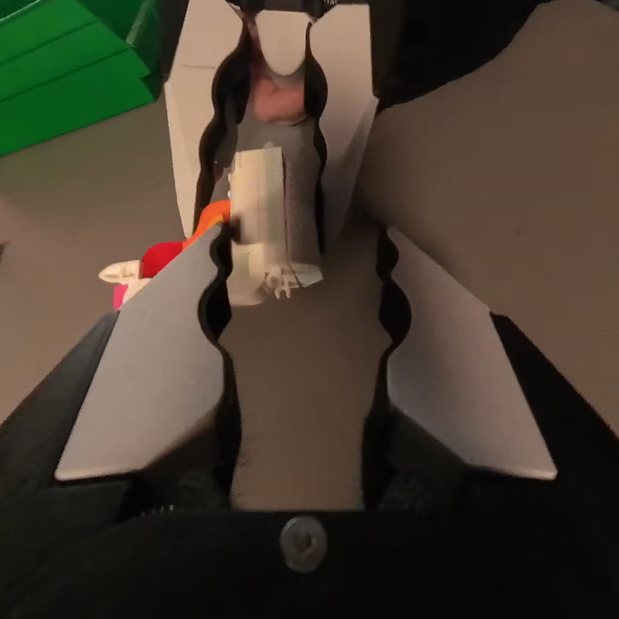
Estimate how far from the lens the assembly at (271, 219) is. 14.5 centimeters
Please report the distance between the lens and pixel (564, 384). 7.8 centimeters
Depth order question: does pixel (295, 250) come after pixel (306, 328) going away from the camera? Yes or no? No
How far does the camera sit from pixel (307, 484)? 16.5 centimeters
Report the depth value at pixel (113, 90). 33.5 centimeters
